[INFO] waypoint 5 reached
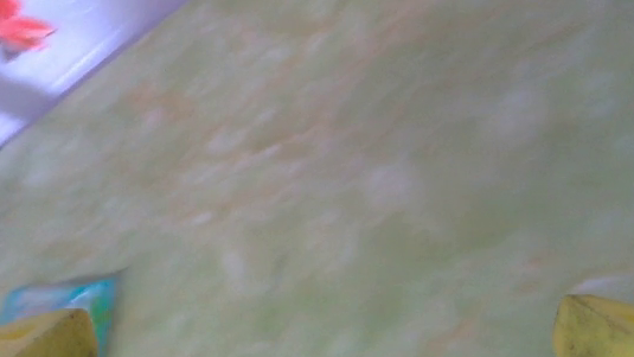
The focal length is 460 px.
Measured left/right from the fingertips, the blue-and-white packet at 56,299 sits 8.3 inches left.
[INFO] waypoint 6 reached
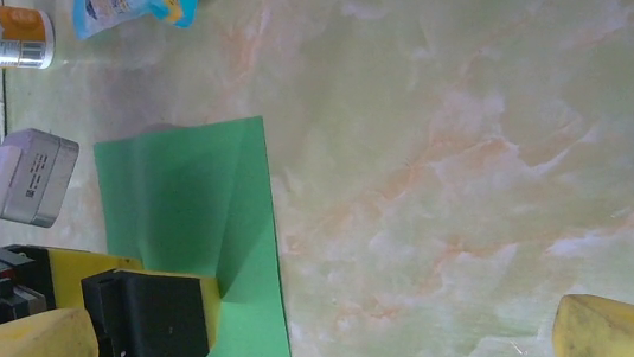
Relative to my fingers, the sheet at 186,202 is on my left.
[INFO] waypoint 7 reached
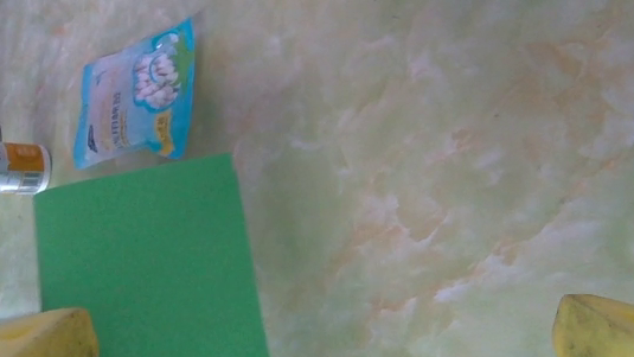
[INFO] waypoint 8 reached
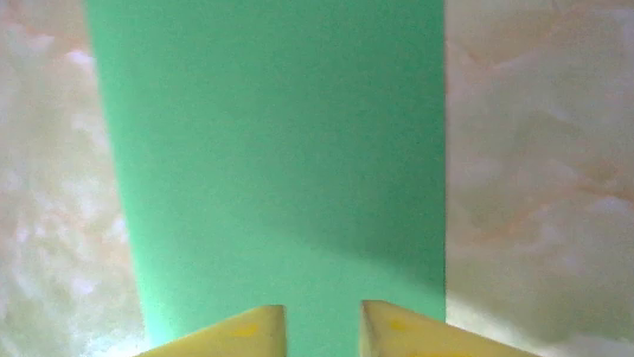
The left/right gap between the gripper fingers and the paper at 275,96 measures 0.4 inches left.
